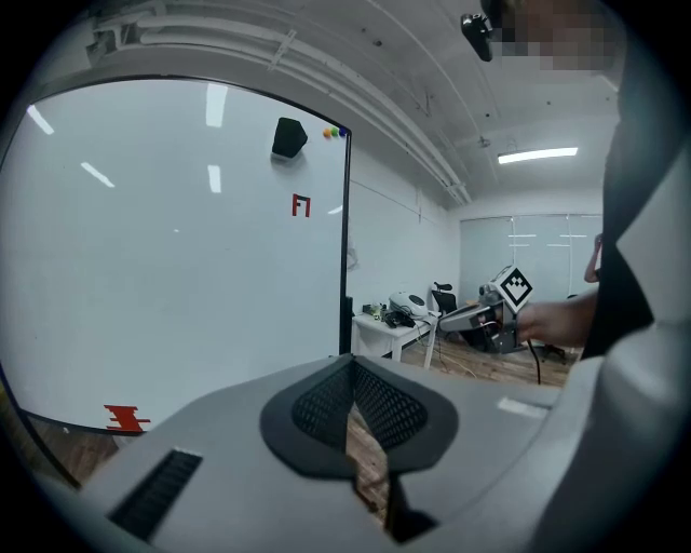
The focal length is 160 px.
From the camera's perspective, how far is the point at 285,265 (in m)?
0.378

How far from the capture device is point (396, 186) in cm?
206.9

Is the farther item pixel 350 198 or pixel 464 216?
pixel 464 216

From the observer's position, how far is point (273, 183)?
1.120 feet

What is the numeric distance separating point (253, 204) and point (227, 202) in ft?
0.186

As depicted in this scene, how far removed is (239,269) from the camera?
1.023ft

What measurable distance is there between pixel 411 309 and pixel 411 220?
1448mm

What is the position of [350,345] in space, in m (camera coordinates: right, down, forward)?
(0.010, 0.228, 0.509)

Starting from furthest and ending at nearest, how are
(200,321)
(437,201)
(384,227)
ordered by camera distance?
(437,201) > (384,227) > (200,321)

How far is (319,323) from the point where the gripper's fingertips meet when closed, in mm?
354

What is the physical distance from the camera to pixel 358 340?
1.728 metres

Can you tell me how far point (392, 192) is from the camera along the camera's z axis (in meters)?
2.010

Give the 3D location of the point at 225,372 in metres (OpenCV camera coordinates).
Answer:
(-0.280, 0.221, 0.289)

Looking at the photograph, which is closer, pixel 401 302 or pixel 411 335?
pixel 411 335

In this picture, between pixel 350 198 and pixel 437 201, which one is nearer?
pixel 350 198

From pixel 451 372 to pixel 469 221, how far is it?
2910 millimetres

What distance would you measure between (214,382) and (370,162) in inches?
90.71

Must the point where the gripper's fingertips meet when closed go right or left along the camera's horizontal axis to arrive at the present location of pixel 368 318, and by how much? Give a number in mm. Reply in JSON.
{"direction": "right", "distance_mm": 201}

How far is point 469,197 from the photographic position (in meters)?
2.586

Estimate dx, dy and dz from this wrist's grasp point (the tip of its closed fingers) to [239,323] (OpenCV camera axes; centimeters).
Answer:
(-24.7, 5.3, 20.4)

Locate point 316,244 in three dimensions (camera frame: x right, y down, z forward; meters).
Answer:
(-0.082, -0.083, 0.428)

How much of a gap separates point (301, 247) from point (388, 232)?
1741 millimetres

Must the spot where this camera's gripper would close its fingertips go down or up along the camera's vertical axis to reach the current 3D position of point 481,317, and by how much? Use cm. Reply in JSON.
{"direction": "down", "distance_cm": 2.4}

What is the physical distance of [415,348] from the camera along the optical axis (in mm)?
2325

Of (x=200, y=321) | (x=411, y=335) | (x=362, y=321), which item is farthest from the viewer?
(x=362, y=321)

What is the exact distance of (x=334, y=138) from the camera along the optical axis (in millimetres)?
431

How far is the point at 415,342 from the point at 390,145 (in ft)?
10.297
